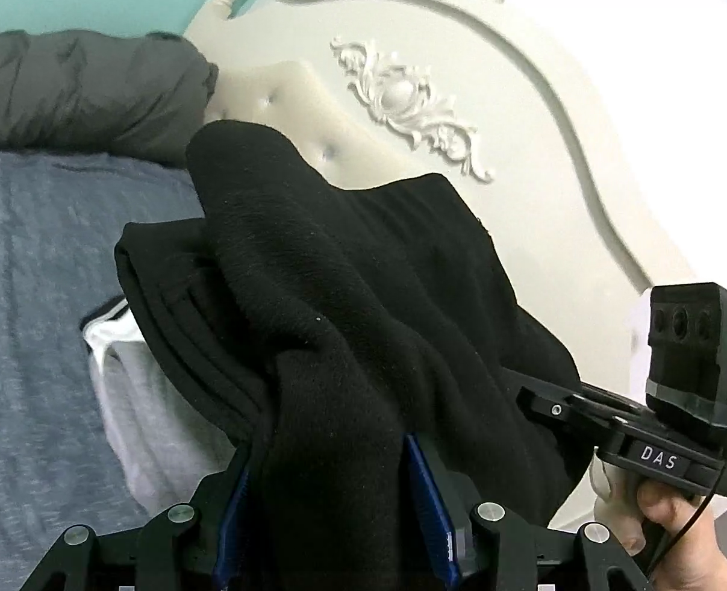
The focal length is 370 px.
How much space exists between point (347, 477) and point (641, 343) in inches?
18.50

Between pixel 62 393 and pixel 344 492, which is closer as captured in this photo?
pixel 344 492

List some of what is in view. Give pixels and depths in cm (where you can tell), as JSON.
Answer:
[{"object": "rolled dark grey duvet", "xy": [19, 93]}, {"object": "black fleece garment", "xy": [332, 305], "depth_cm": 10.8}]

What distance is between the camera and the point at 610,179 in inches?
14.79

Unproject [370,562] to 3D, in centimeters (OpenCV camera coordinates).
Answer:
(0.3, 7.1, 8.0)

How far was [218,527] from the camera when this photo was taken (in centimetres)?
6.5

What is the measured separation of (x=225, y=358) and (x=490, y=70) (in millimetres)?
542

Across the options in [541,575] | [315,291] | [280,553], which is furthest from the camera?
[315,291]

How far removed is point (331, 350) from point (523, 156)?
457 millimetres

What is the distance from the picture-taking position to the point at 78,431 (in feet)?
0.906

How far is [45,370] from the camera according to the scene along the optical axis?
28.9 centimetres

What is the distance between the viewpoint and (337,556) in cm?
7.9

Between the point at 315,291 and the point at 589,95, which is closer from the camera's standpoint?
the point at 315,291

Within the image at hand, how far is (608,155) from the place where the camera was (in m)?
0.373

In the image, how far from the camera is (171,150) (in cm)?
65.8

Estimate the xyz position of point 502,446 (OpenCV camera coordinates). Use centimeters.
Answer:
(5.5, 5.7, 12.9)

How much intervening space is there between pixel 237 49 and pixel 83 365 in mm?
753

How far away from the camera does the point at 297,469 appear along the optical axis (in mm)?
85
